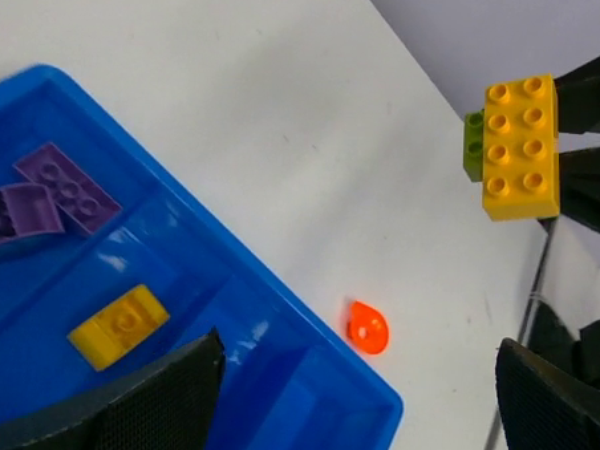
Where should a robot be, right or left of the yellow lego at <108, 336>, to pull it away from the side edge of the picture it's nearest?
=> right
Treating the picture as a map oriented with north at the top, which is further south: the lime green lego at <474, 121> or the yellow lego at <108, 336>?
=> the yellow lego
If the yellow lego at <108, 336> and the lime green lego at <474, 121> swapped places, on which side of the lime green lego at <474, 121> would the yellow lego at <108, 336> then be in the image, right or left?
=> right
Where would you grab the lime green lego at <474, 121>, its left or right side, to pull it in toward the middle of the image?
=> left
